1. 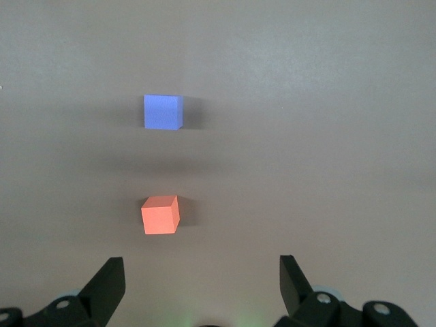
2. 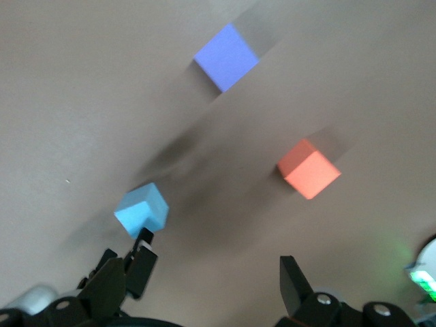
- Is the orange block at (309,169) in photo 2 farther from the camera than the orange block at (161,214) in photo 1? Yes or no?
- No.
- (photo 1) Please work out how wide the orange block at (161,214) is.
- About 3.1 in.
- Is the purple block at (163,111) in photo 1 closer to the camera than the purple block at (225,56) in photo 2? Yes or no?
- No.
